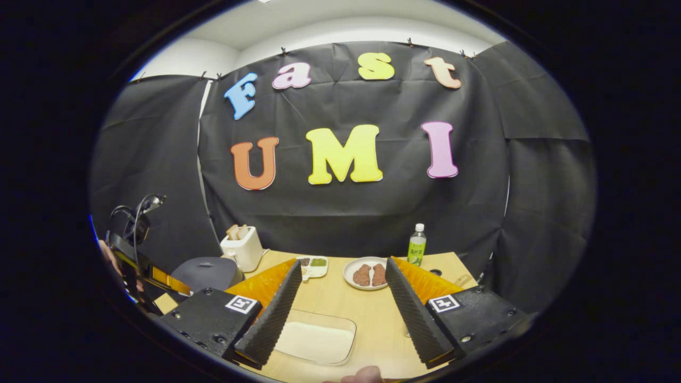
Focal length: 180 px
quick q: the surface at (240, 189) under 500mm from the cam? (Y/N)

N.

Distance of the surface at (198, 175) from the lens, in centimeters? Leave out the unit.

73.0

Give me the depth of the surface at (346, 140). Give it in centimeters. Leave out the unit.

77.5

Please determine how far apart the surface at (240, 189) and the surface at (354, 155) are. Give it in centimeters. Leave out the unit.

64.7

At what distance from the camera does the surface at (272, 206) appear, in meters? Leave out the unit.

0.840

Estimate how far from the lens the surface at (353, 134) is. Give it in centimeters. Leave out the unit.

76.9

